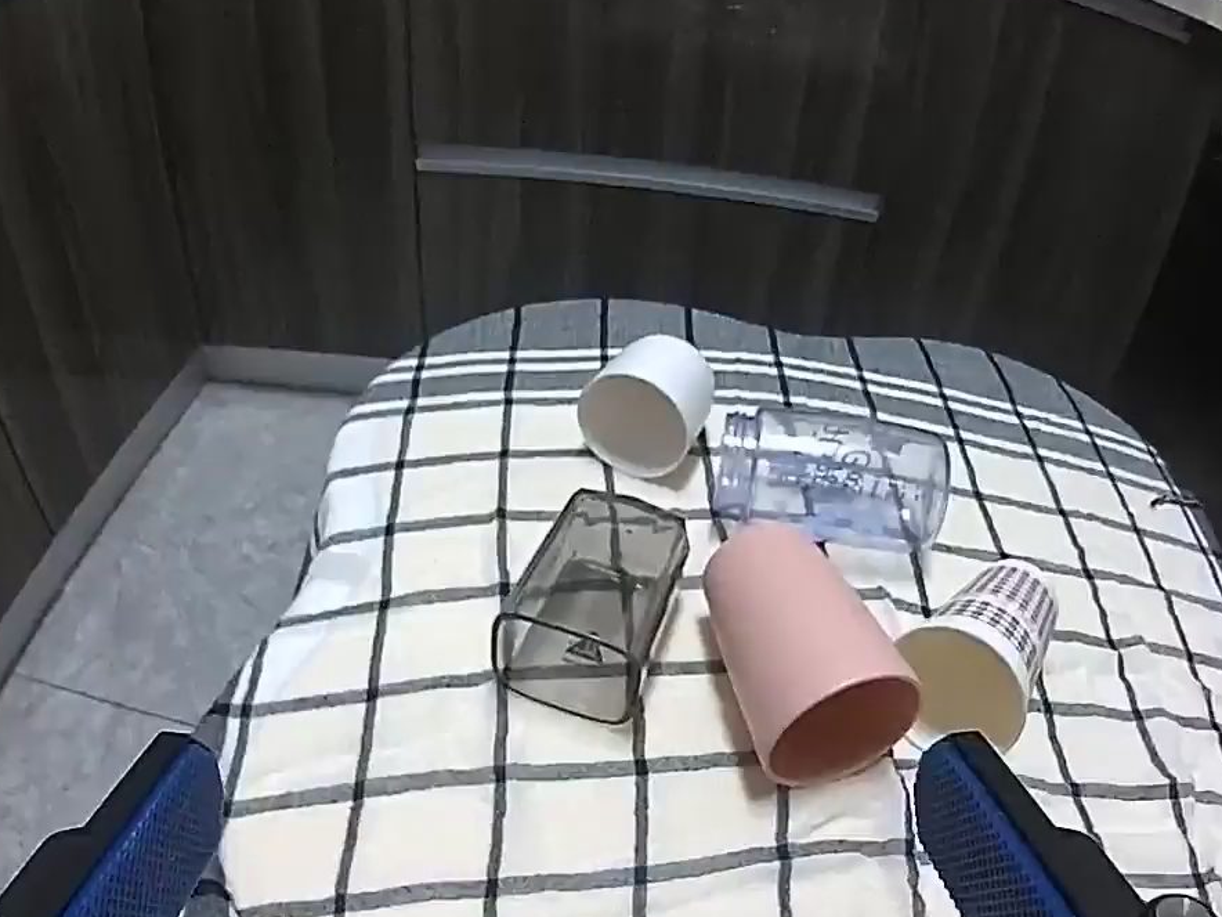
1. To slide the pink cup at (850,681) away from the white cup at (643,412), which way do I push it, right or left, from the camera's view? Return JSON.
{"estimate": "right"}
2. If the image is cropped to the columns between its left edge and the white cup at (643,412)'s center, is the pink cup at (850,681)'s center inside the crop? Return JSON.
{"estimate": "no"}
